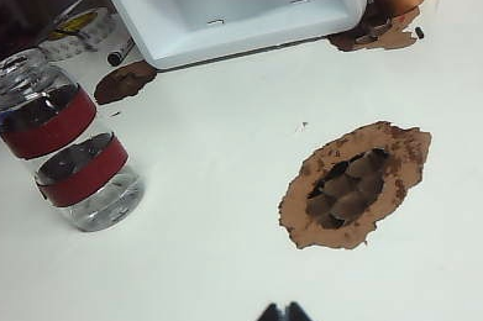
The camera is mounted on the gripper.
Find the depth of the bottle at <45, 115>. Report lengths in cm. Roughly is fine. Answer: 37 cm.
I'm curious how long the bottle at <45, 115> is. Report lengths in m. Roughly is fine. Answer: 0.13 m.
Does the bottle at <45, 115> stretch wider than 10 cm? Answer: No.
